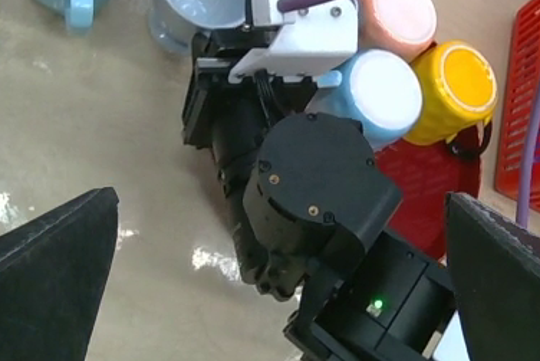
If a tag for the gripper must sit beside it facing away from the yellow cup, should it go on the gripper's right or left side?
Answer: left
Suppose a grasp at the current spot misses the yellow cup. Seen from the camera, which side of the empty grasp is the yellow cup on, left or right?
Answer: right
